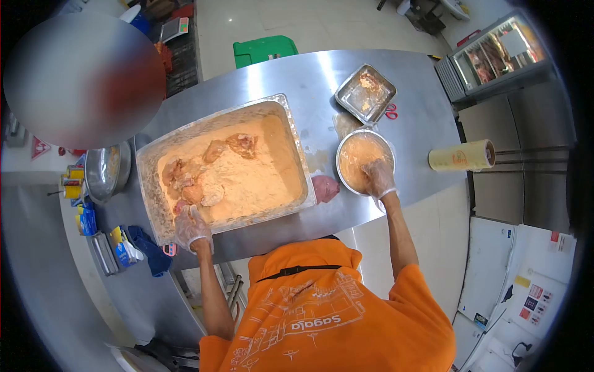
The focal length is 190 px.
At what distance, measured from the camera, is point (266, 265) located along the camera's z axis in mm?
544

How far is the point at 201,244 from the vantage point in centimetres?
46.6

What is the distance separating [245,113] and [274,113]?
9.4cm

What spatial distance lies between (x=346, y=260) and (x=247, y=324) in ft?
1.19

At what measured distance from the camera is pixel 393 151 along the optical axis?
0.58 metres

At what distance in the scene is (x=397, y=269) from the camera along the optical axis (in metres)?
0.42

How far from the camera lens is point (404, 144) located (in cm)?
67.4

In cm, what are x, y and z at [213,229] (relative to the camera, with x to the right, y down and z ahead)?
(-22.3, 11.6, 50.5)

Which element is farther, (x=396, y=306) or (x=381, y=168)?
(x=381, y=168)

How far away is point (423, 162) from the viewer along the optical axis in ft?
2.18

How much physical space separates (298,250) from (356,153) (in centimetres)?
36.1

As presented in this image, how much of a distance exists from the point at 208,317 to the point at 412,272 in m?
0.49

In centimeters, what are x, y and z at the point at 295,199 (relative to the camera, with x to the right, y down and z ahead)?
(1.4, 2.9, 56.6)

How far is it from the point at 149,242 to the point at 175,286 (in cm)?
22.4

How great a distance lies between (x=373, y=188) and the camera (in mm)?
532

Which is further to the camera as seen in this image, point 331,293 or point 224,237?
point 224,237

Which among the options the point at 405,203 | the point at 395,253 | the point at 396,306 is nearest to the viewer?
the point at 396,306

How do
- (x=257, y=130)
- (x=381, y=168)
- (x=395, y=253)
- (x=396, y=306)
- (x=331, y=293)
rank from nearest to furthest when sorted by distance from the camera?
(x=396, y=306)
(x=331, y=293)
(x=395, y=253)
(x=381, y=168)
(x=257, y=130)

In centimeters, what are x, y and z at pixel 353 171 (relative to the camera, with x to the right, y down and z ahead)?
(20.5, -5.8, 59.6)

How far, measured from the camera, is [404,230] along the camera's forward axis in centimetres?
44.9

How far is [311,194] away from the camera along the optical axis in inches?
20.13

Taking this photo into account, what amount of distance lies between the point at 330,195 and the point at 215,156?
405 mm
